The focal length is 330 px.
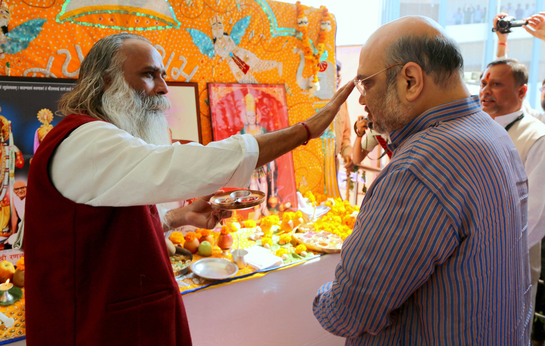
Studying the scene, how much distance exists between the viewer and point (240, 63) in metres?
3.57

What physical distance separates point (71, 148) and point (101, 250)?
372 mm

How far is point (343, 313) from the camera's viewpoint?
3.46 feet

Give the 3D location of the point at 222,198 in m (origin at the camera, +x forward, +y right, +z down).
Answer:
(1.90, -0.29, 0.15)

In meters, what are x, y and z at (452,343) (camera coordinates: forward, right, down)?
(0.94, 0.51, 0.48)

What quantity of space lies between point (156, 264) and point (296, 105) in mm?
3172

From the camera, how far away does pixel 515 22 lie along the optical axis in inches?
130

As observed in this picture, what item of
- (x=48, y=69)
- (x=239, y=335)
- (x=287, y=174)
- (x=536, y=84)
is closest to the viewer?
(x=239, y=335)

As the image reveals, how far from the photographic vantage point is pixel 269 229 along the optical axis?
127 inches

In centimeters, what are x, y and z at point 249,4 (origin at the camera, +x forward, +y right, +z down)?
(360, -24, -182)

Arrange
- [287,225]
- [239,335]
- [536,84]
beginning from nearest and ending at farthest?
1. [239,335]
2. [287,225]
3. [536,84]

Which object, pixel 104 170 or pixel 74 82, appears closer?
pixel 104 170

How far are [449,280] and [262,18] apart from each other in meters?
3.49

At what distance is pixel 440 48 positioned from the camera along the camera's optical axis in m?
1.06

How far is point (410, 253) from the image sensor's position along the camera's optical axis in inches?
35.9

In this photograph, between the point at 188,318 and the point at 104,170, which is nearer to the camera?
the point at 104,170

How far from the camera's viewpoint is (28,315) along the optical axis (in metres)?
1.22

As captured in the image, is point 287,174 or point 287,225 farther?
point 287,174

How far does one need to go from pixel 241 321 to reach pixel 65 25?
260 centimetres

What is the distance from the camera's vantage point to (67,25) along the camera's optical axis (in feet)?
8.64

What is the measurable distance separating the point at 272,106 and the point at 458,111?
2874 mm

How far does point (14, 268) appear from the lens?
2.30m

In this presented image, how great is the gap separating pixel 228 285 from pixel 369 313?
60.8 inches
